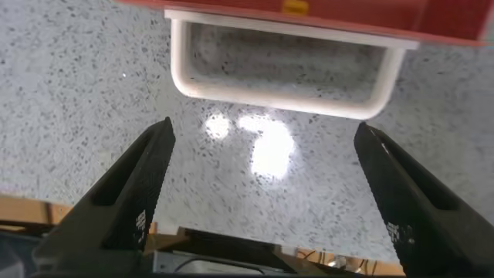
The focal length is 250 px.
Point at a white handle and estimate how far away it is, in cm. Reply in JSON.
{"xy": [258, 96], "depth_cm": 17.7}
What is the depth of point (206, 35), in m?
0.197
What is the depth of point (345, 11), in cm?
18.3
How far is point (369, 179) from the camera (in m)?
0.111
